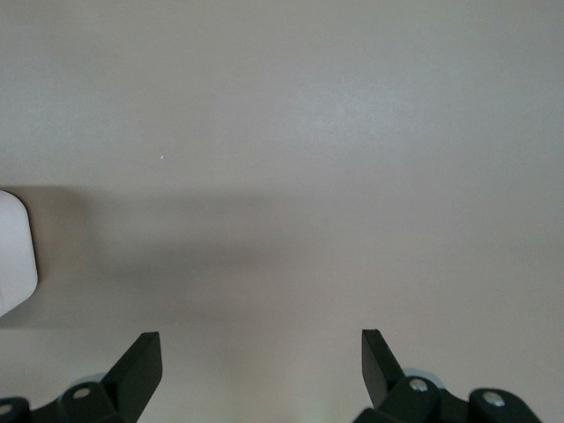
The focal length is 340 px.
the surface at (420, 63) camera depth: 51.7 centimeters.
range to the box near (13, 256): 52.4 centimeters.
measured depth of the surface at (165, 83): 53.3 centimeters.
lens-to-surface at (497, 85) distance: 51.9 centimeters.
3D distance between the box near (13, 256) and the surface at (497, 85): 79.2 centimeters.
